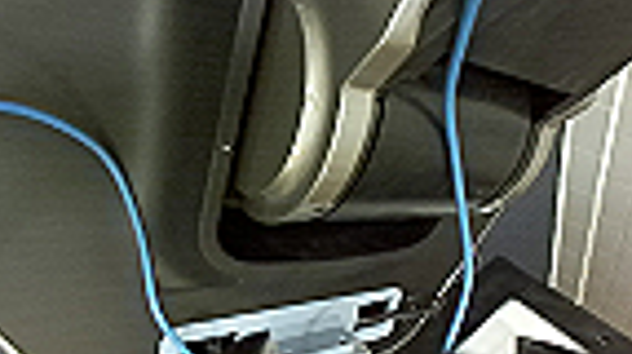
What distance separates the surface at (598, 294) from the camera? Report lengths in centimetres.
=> 138
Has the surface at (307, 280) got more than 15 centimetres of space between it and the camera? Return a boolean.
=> true
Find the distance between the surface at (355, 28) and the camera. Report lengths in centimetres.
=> 15
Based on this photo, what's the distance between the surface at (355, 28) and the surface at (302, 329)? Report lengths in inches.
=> 10
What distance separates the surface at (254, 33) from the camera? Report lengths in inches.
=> 7
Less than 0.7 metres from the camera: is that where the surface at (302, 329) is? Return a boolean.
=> true
